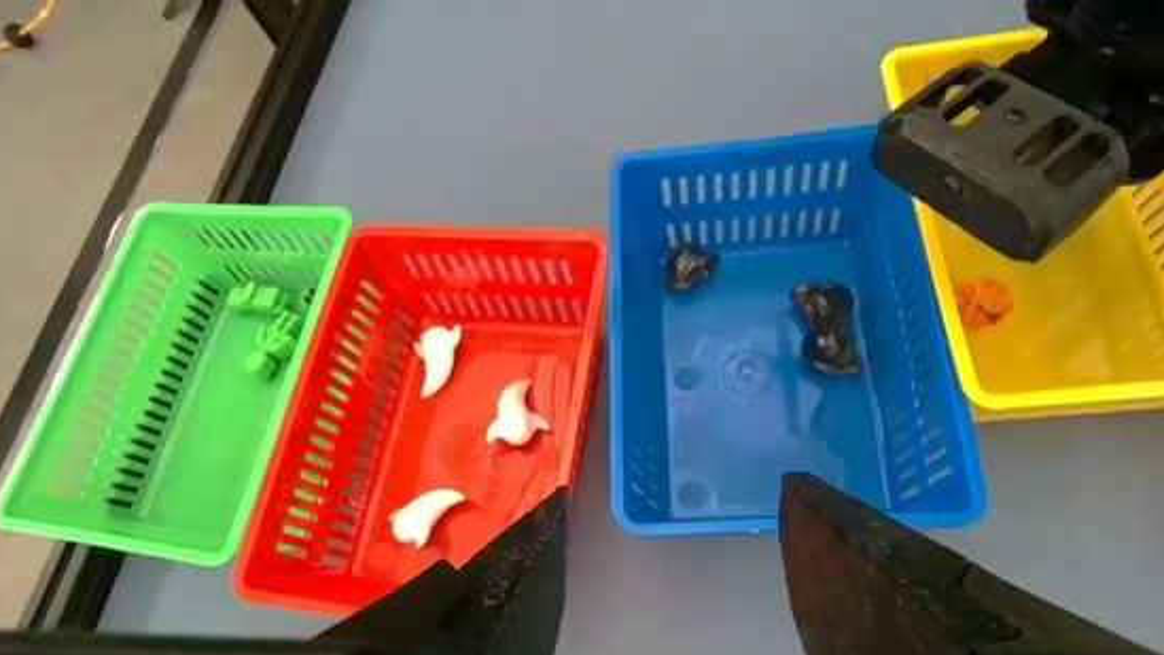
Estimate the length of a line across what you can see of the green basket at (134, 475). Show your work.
Real span: about 15.1 cm
Opposite edges: (109, 548), (229, 205)
Apparent span = sqrt((229 - 109)^2 + (548 - 205)^2) = 363 px
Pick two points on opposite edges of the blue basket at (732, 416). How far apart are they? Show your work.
Real span: about 11.1 cm
Opposite edges: (610, 337), (939, 326)
Apparent span = sqrt((939 - 610)^2 + (337 - 326)^2) = 329 px
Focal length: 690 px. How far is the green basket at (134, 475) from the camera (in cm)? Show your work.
Depth = focal length * real span / apparent span = 690 * 15.1 / 363 = 28.7 cm
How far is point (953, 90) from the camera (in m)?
0.18
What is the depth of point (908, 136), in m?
0.18
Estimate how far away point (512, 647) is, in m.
0.07
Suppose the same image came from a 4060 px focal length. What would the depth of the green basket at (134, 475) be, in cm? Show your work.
Depth = focal length * real span / apparent span = 4060 * 15.1 / 363 = 168.9 cm
